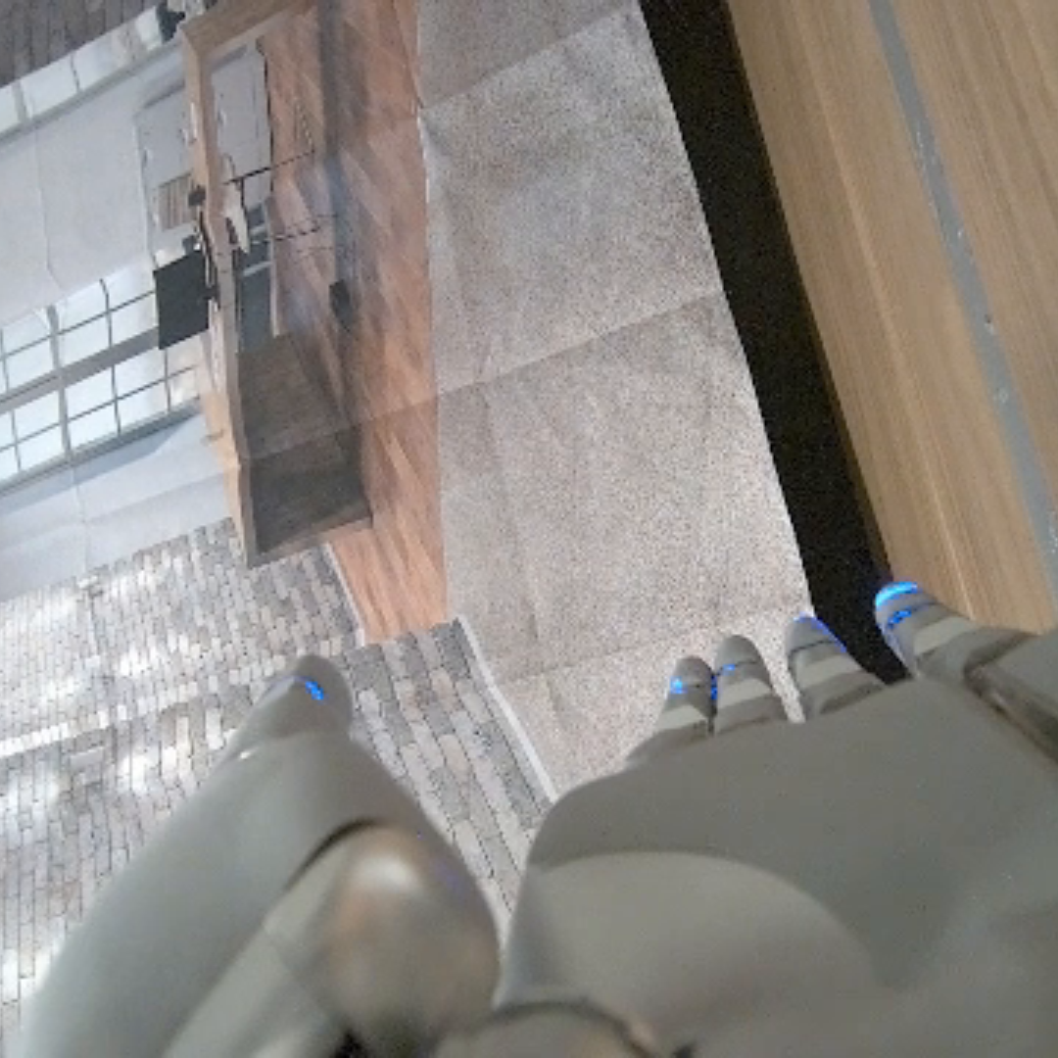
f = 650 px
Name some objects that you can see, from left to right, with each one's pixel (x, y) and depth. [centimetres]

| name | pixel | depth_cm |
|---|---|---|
| brown wooden panel | [351, 280] | 55.8 |
| brown wooden panel | [918, 415] | 33.0 |

